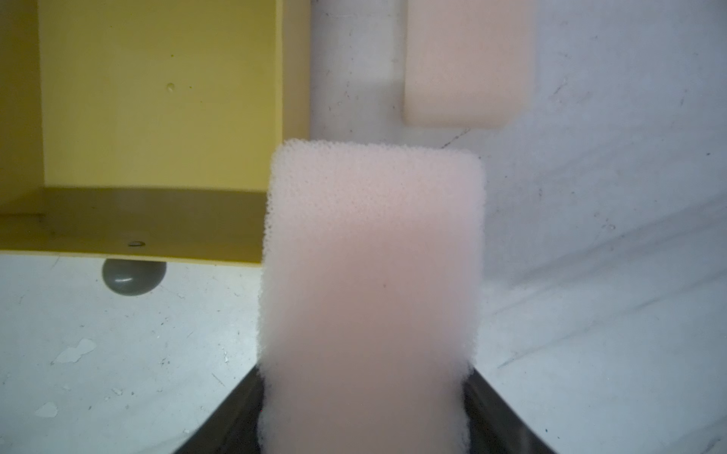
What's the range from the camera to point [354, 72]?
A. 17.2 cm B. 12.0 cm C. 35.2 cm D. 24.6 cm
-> A
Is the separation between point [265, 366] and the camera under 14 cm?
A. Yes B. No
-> A
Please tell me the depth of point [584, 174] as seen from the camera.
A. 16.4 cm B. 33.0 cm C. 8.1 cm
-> A
